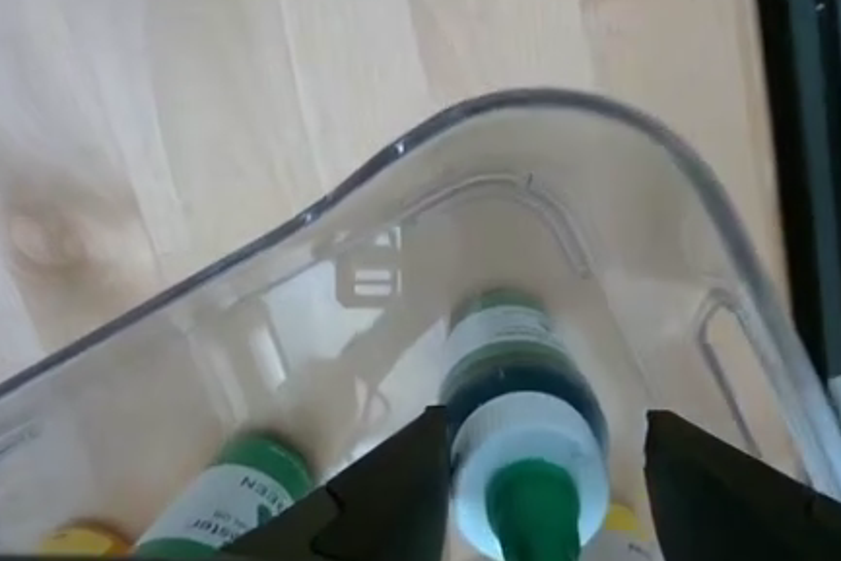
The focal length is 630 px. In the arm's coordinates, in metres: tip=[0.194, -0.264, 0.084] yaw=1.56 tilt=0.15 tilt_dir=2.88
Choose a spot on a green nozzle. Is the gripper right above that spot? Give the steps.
Green nozzle: at (531, 492)
Going straight down, the gripper lands at: (545, 436)
Error right in the image ≈ -0.005 m
Error up in the image ≈ -0.002 m
Image right, in the arm's axes = (cos(yaw), sin(yaw)) = (cos(1.56), sin(1.56)) = (0.011, 1.000)
Image up, in the arm's axes = (-sin(yaw), cos(yaw)) = (-1.000, 0.011)
Move = error right × image right + error up × image up = -0.005 × (0.011, 1.000) + (-0.002) × (-1.000, 0.011) = (0.002, -0.005) m
Goal = tip + move = (0.194, -0.264) + (0.002, -0.005) = (0.196, -0.269) m
Length of the move = √(0.002² + (-0.005)²) = 0.005 m
Lined up (within 0.02 m)? 0.005 < 0.02, so yes
